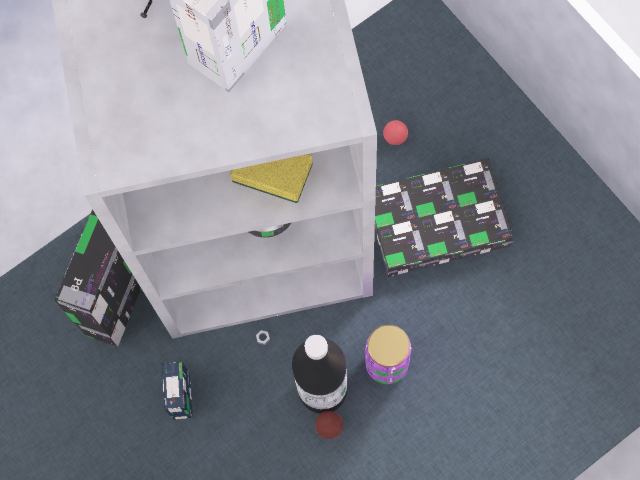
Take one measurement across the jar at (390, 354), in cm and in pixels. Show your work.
True size ≈ 6.4 cm
Edge pixels: (366, 354), (410, 354)
Apparent size = 410 - 366 = 44 px
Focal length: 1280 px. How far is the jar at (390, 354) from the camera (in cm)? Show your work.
Depth = focal length * true size / apparent size = 1280 * 6.4 / 44 = 186.2 cm
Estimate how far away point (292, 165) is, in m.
1.585
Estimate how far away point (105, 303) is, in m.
1.871
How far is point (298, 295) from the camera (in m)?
2.015
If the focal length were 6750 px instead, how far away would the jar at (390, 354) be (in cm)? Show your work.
Depth = focal length * true size / apparent size = 6750 * 6.4 / 44 = 981.8 cm
